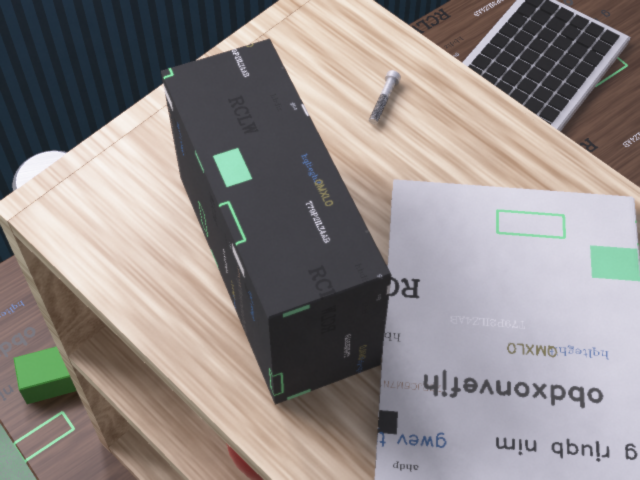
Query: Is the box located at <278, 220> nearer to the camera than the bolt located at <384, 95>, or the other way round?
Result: the box
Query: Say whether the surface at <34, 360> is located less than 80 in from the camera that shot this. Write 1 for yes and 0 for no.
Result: 1
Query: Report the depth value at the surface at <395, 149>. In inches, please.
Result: 25.4 in
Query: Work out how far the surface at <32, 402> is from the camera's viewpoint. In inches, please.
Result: 37.5 in
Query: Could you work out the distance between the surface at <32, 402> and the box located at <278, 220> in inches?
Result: 21.0 in
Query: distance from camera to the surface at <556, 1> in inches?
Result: 47.3 in
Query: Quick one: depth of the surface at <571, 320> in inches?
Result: 22.5 in
